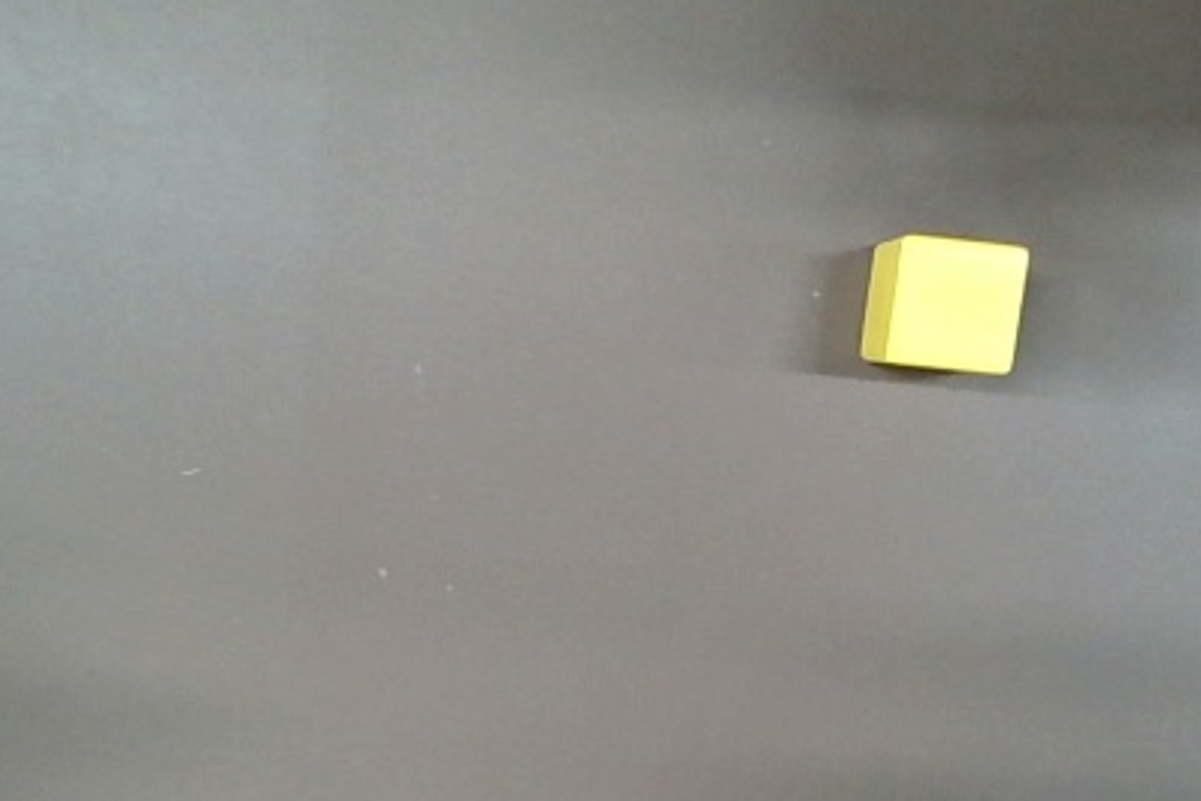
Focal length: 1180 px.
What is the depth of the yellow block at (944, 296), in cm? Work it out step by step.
True size ≈ 5.0 cm
Edges: (937, 369), (951, 237)
Size in the image = sqrt((951 - 937)^2 + (369 - 237)^2) = 133 px
Distance = focal length * true size / size in the image = 1180 * 5.0 / 133 = 44.4 cm
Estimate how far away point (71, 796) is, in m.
0.548
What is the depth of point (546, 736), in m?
0.538
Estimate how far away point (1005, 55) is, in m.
0.483
